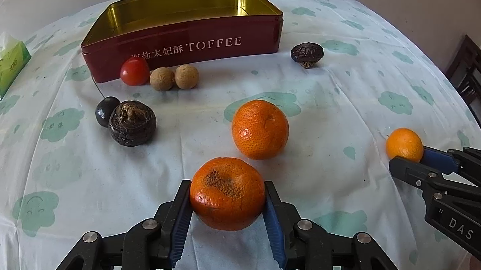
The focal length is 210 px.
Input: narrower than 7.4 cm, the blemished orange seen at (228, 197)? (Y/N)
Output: Y
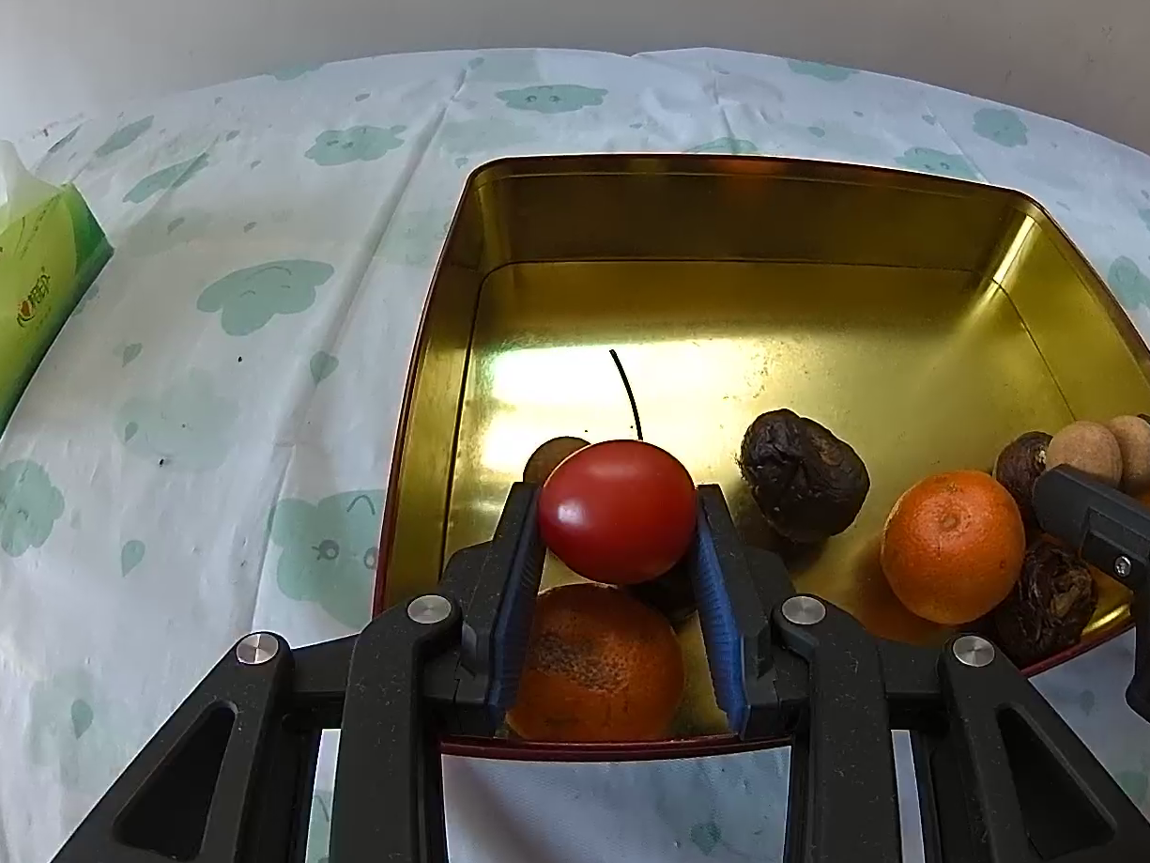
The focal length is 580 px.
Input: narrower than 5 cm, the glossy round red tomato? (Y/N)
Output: Y
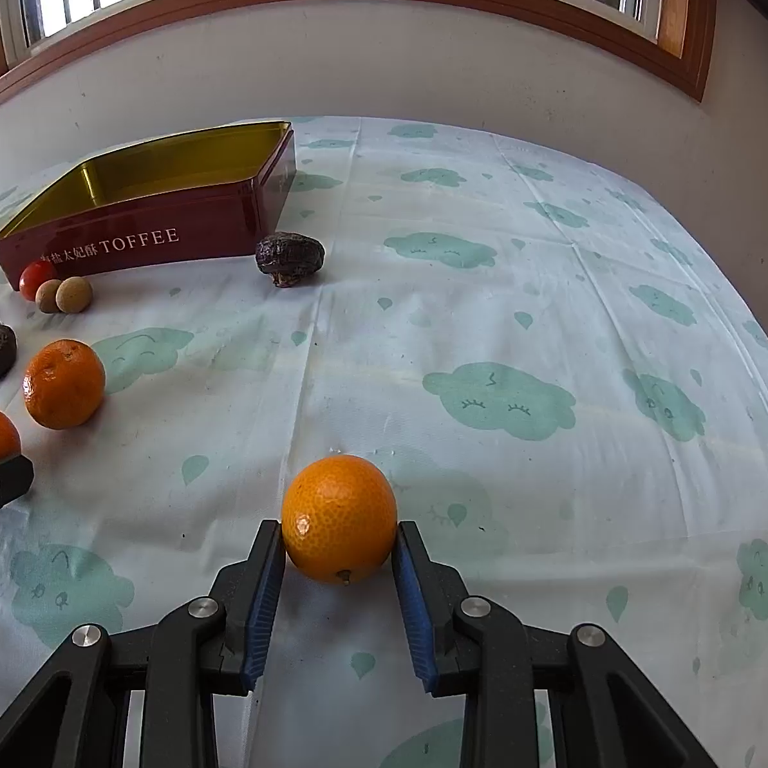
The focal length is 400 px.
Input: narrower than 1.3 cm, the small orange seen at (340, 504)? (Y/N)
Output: N
